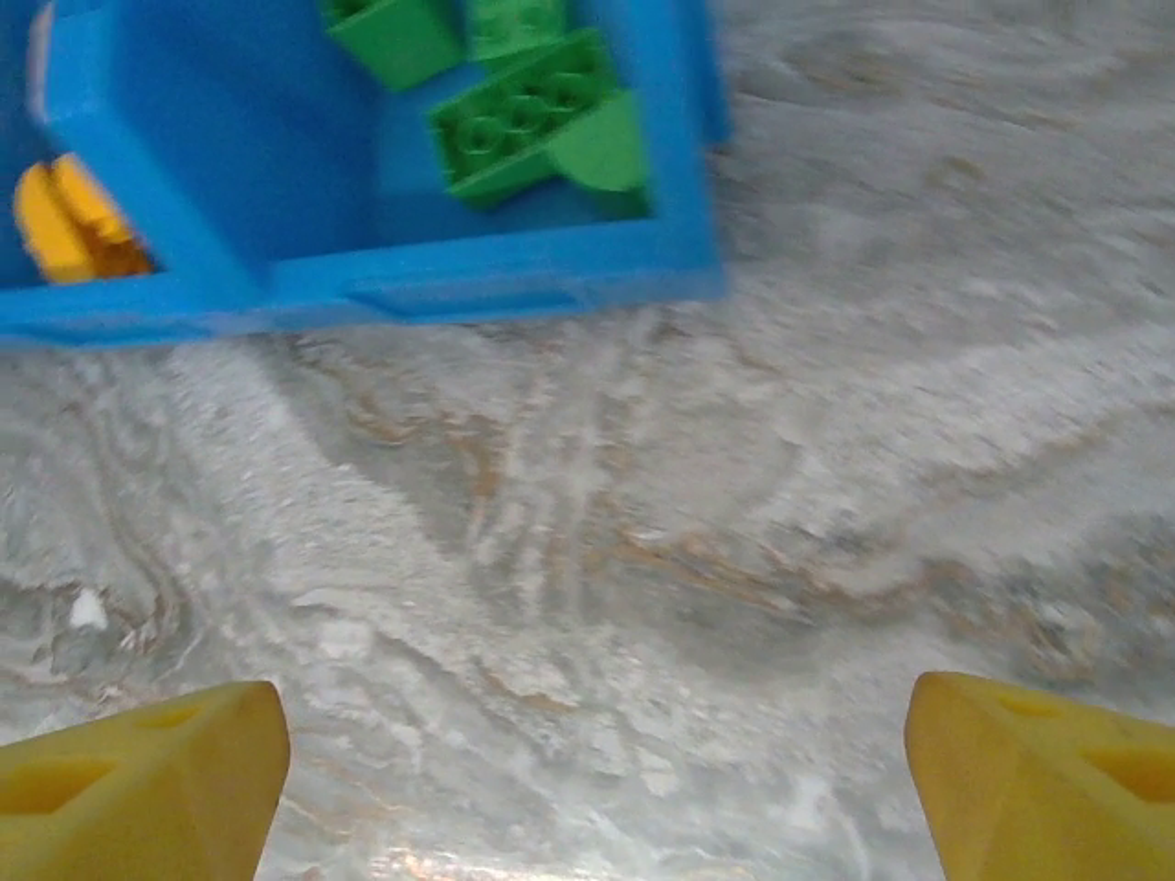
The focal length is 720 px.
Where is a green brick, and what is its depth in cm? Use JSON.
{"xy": [406, 41], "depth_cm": 24.8}
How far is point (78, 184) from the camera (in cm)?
28.3
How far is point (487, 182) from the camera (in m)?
0.240
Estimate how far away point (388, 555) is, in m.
0.266
